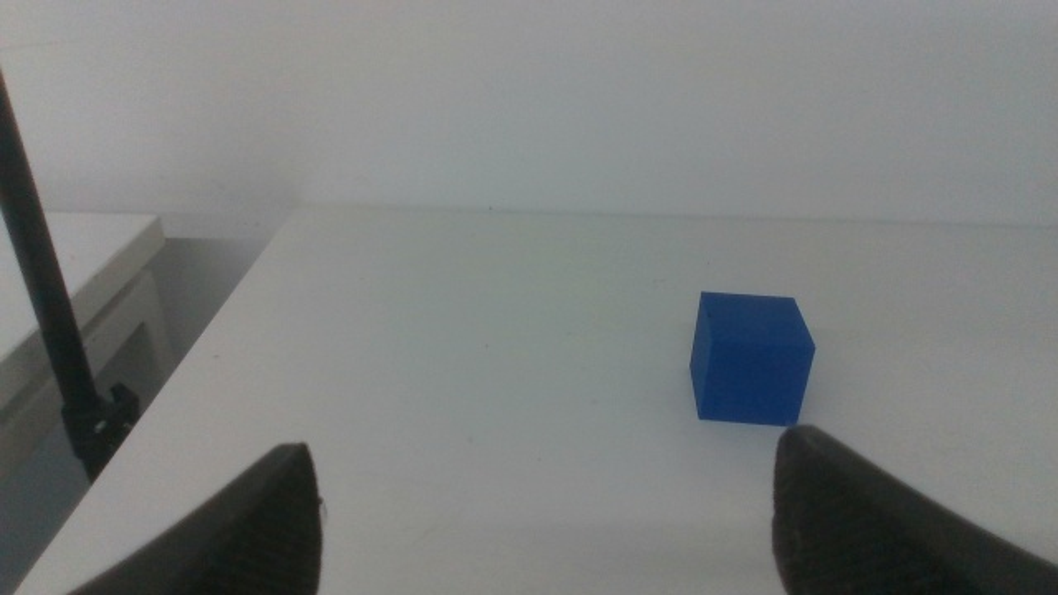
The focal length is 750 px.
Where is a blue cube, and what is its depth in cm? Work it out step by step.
Position in the image: (752, 359)
Edge pixels: (747, 422), (756, 296)
Apparent size = √((756 − 747)² + (422 − 296)²) = 126 px
Physical size ≈ 6.6 cm
Distance from the camera = focal length × physical size / apparent size = 750 × 6.6 / 126 = 39.3 cm
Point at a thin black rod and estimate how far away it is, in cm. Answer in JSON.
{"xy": [58, 333], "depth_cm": 39.7}
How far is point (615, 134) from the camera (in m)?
0.593
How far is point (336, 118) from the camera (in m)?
0.592
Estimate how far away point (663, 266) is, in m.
0.549
